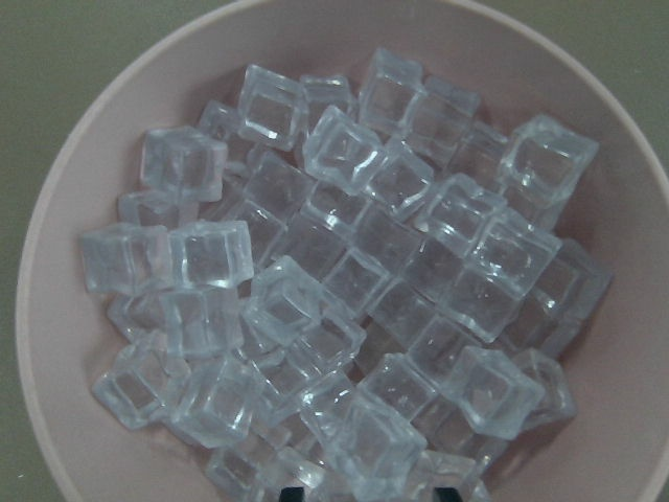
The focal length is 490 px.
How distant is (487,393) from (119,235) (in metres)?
0.134

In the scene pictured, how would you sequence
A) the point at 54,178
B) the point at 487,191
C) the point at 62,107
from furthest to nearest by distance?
the point at 62,107 > the point at 487,191 > the point at 54,178

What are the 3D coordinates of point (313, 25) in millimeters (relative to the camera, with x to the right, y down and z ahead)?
(-8, -82, 175)

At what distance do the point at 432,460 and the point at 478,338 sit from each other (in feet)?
0.152

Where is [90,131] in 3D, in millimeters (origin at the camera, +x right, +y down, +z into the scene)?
(-79, -40, 157)

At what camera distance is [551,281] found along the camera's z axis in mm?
172

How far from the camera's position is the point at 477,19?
0.533 feet

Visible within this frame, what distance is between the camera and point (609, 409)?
159mm

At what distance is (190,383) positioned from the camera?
0.163 meters

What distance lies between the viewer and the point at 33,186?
0.248m

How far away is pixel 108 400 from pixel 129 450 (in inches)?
0.69

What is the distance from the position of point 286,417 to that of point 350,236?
0.237 ft

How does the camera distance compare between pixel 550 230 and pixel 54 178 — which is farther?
pixel 550 230

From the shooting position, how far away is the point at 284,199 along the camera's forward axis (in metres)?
0.186

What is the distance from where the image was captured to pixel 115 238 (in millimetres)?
156

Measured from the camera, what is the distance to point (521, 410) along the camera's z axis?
0.164 meters

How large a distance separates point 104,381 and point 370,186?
0.376ft

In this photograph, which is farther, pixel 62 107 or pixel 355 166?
pixel 62 107

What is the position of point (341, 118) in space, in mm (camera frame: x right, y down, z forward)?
(2, -51, 183)

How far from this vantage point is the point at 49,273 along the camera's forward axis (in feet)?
0.502

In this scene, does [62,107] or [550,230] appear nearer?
[550,230]

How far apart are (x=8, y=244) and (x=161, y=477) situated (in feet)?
0.508

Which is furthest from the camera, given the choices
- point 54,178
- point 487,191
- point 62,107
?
point 62,107
